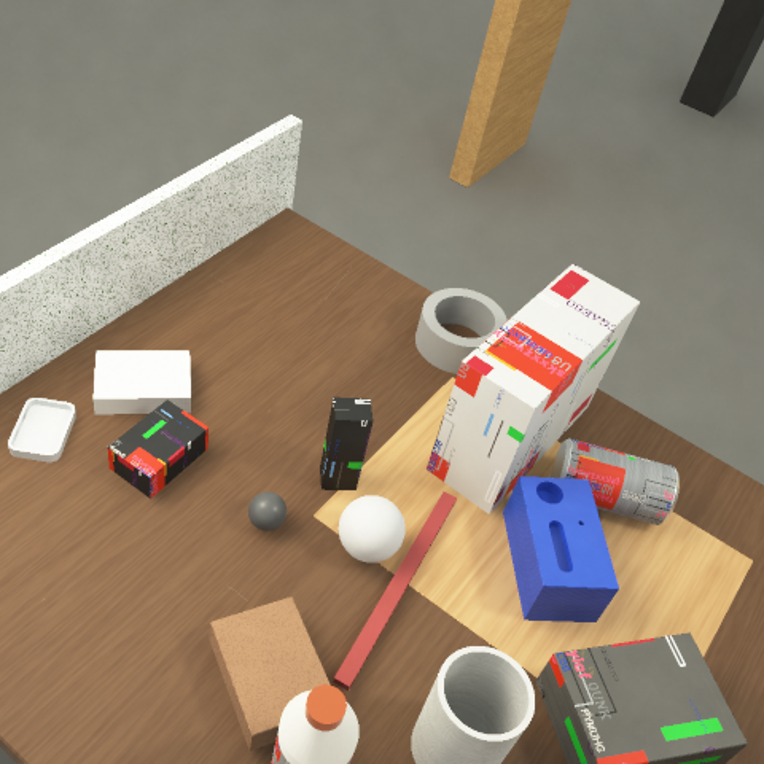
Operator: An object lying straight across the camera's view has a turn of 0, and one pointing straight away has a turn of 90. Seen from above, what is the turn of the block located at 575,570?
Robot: About 86 degrees.
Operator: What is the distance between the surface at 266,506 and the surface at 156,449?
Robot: About 5.2 in.
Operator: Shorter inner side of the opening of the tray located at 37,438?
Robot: About 1.9 in.
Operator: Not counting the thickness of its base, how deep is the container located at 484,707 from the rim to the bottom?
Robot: About 4.2 in.
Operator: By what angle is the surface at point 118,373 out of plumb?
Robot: About 90 degrees.
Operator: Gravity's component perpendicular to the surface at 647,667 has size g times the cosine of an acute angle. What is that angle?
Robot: About 0 degrees.
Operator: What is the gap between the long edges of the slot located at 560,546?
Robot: About 0.6 in.
